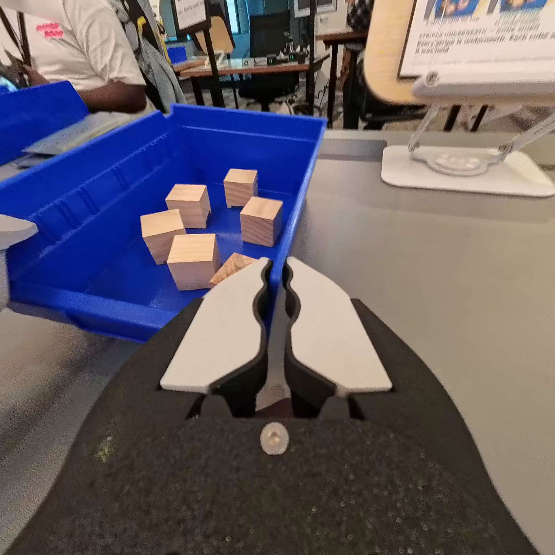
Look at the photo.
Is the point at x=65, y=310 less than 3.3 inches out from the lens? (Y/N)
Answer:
N
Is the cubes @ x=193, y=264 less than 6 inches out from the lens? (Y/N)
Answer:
N
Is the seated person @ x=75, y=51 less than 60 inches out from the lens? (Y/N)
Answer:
Y
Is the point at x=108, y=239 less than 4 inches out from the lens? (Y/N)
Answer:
N
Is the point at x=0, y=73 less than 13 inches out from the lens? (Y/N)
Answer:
N
